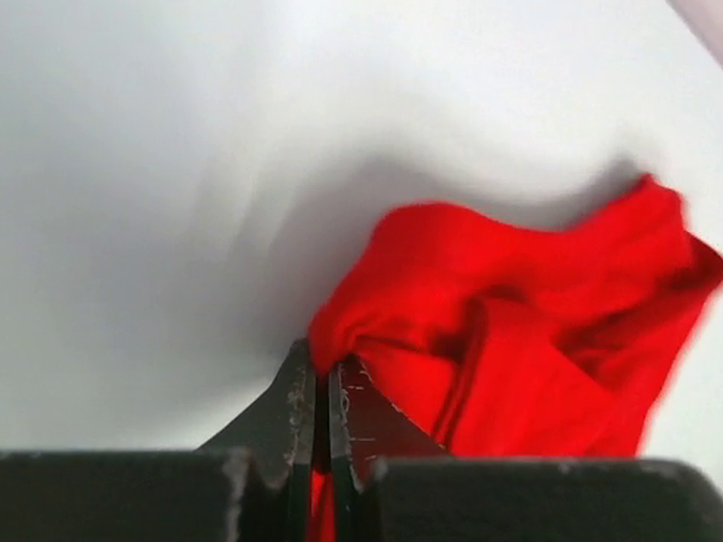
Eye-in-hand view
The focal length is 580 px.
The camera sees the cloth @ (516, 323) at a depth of 18.4 cm.
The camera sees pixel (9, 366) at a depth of 10.6 cm.
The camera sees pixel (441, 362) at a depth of 16.6 cm.
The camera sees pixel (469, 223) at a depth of 16.7 cm.
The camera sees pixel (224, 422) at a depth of 14.2 cm.
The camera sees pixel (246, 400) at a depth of 14.4 cm.
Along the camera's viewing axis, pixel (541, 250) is 19.2 cm out.
